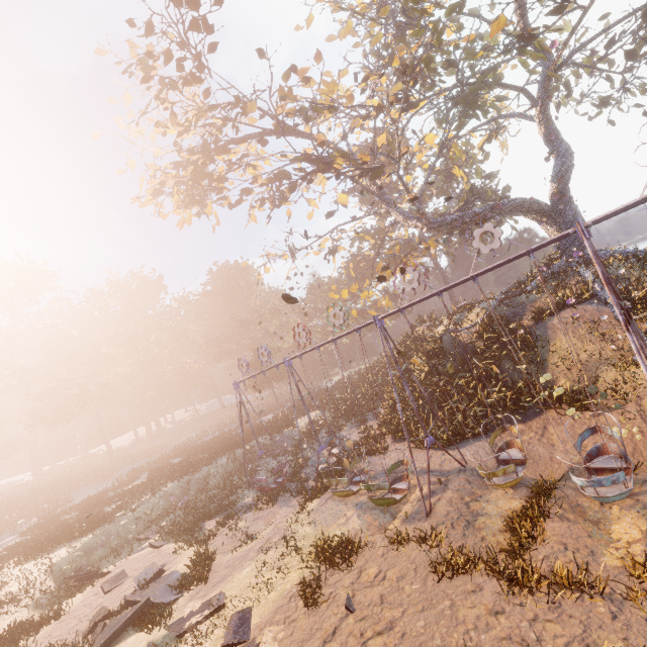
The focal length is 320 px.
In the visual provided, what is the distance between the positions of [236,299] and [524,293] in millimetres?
49051

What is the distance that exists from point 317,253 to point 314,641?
26440mm

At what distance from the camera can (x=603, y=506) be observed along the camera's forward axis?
7.89m

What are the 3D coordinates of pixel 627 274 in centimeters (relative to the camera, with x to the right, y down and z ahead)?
(1423, -230, 1515)

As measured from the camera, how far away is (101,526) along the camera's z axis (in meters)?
19.9

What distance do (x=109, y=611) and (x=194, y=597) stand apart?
3.23m

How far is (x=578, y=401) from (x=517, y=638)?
9.47 m

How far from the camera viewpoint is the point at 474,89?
16.9m

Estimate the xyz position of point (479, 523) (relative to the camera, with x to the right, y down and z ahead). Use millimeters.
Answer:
(4379, 5598, 9070)

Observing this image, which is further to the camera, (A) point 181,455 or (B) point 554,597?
(A) point 181,455

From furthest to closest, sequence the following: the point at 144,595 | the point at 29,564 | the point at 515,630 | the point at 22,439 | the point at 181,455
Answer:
the point at 22,439 > the point at 181,455 > the point at 29,564 > the point at 144,595 > the point at 515,630

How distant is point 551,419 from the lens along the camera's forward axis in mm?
12336

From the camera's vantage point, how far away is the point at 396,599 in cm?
720

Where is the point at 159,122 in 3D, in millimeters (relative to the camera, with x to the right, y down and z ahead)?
(-8434, -10303, 16609)

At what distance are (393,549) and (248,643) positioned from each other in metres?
4.11

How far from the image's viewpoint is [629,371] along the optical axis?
1101cm

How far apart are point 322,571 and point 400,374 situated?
614 centimetres

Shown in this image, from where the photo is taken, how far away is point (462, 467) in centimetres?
1177

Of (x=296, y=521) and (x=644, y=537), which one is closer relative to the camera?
(x=644, y=537)

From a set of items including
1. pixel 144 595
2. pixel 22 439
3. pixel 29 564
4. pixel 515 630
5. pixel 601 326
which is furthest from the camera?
pixel 22 439

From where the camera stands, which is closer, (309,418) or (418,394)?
(309,418)

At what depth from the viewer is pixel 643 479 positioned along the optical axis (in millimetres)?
8250

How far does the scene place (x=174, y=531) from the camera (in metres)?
16.1
